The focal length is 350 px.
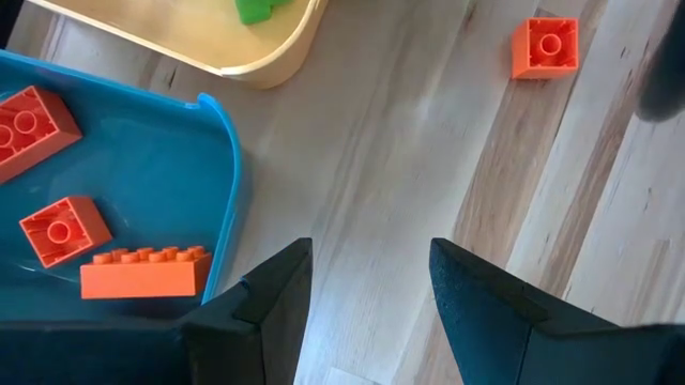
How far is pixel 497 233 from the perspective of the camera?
0.770 feet

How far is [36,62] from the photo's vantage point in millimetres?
178

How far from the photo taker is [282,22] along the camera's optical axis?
0.745 feet

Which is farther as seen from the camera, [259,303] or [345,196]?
[345,196]

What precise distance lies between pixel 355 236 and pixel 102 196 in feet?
0.554

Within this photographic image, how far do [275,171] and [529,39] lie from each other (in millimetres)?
180

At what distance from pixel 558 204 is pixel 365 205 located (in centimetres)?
13.2

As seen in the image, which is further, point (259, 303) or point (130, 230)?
point (130, 230)

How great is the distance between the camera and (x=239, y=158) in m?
0.151

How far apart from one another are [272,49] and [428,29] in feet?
0.346

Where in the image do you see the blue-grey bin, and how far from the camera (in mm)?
(140,193), 226 mm

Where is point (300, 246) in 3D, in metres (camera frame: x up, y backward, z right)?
(-0.014, -0.097, -0.013)

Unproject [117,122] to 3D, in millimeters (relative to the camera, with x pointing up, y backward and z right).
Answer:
(48, -224, -149)

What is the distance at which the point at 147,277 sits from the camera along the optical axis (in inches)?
7.70

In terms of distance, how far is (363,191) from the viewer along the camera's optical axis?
0.764 ft

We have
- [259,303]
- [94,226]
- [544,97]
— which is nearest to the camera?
[259,303]

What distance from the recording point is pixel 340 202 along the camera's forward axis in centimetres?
23.3

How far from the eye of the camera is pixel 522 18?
0.763 ft
